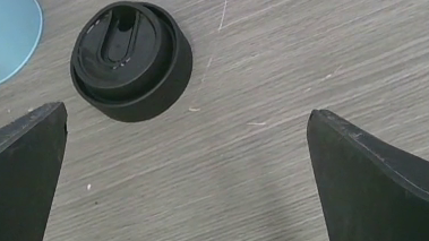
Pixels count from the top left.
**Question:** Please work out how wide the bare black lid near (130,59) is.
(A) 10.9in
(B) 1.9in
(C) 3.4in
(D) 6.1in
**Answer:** C

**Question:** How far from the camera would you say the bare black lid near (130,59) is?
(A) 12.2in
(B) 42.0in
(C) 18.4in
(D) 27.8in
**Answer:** A

